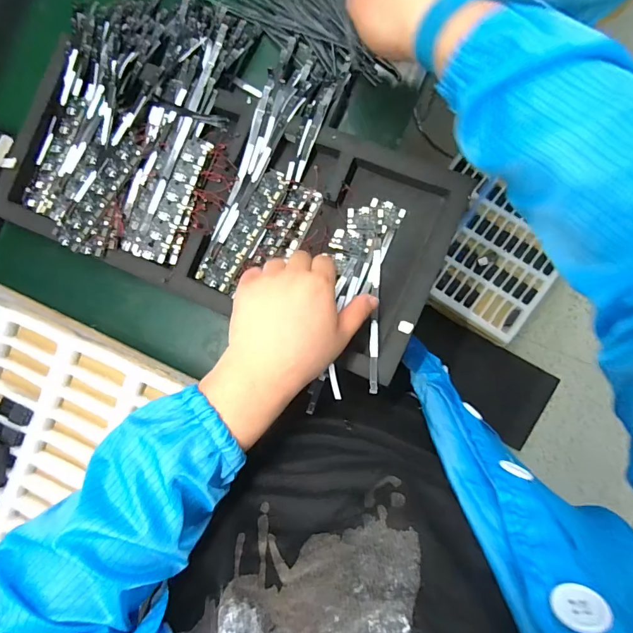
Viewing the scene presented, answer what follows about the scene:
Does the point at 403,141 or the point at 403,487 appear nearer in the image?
the point at 403,487

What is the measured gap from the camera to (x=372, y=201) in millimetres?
417

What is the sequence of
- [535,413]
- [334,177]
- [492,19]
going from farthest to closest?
[535,413] > [334,177] > [492,19]

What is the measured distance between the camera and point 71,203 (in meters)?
0.42

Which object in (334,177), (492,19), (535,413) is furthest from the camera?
(535,413)

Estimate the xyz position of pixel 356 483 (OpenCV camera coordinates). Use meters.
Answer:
(0.031, 0.129, 0.305)

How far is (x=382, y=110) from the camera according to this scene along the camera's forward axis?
435mm

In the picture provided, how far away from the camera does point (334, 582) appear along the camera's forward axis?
0.776 ft

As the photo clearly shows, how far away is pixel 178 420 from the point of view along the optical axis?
276 millimetres

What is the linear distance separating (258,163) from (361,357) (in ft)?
0.76

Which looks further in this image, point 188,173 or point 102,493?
point 188,173

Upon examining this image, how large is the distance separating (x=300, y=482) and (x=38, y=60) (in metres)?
0.59

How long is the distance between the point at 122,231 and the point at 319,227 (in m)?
0.21

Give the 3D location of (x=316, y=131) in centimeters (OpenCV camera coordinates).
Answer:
(-0.1, -18.9, 40.1)

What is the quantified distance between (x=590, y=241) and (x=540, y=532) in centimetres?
17.5

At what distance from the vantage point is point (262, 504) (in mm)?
315

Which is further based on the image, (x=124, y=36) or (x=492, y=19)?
(x=124, y=36)

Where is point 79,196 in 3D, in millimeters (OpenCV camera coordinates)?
(-262, -132, 419)

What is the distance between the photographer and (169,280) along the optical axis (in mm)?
407

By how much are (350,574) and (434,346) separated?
101.2 centimetres

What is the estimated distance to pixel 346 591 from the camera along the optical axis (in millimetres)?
226

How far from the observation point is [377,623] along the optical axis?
0.20 meters

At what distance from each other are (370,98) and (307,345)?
0.983 ft
